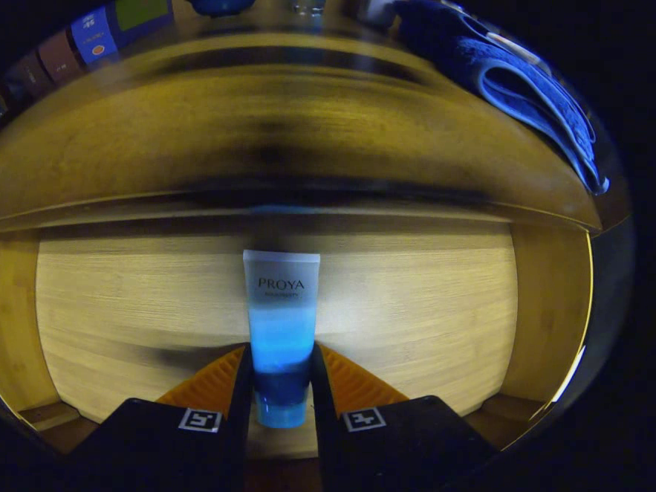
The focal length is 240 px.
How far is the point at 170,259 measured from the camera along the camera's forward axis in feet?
0.468

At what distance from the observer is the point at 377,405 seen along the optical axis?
7.2 cm

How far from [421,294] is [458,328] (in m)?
0.056

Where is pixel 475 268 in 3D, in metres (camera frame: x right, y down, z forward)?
(0.139, 0.022, 0.195)

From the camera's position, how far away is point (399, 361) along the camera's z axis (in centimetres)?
16.3

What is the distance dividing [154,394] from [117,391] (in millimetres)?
42

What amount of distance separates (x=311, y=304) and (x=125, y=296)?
14.0 cm

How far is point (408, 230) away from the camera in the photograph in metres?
0.183

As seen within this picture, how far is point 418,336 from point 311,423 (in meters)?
0.115

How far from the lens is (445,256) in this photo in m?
0.188

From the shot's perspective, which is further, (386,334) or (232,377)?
(386,334)

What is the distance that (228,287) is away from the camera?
0.484 ft

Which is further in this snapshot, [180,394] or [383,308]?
[383,308]

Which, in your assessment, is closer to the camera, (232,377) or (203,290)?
(232,377)

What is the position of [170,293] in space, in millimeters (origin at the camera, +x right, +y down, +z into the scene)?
(-106, 38, 138)

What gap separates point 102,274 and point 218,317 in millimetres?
108

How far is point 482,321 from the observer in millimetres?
187

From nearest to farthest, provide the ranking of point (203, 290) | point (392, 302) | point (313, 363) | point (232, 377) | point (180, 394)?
point (180, 394) → point (232, 377) → point (313, 363) → point (203, 290) → point (392, 302)

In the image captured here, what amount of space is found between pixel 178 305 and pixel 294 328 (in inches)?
3.44

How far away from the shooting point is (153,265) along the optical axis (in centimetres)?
13.9

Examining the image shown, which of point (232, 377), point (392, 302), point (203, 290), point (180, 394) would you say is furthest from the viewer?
point (392, 302)

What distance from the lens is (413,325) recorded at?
0.171m

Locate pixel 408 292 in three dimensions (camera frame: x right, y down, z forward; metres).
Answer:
(0.063, 0.039, 0.176)
